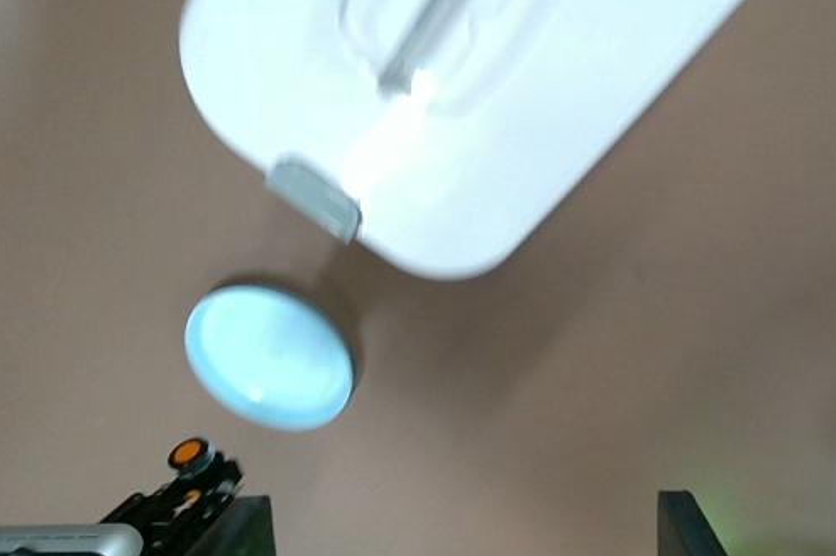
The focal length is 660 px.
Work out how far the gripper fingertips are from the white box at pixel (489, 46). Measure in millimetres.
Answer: Distance is 263 mm.
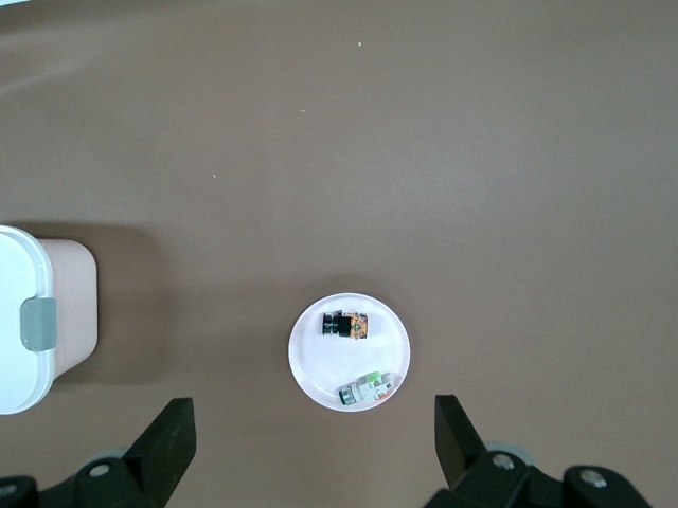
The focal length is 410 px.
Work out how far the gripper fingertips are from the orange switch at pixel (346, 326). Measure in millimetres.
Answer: Distance is 442 mm.
